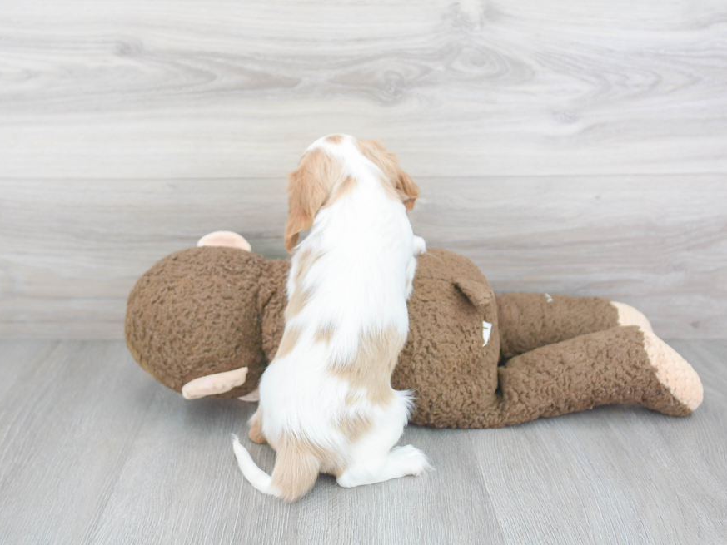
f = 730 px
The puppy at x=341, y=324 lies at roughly 585 millimetres from the camera.
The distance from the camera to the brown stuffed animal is 660 millimetres.
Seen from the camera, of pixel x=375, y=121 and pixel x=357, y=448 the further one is pixel x=375, y=121.
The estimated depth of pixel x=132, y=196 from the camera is 792 millimetres.
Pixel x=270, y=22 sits 731 millimetres from the camera.
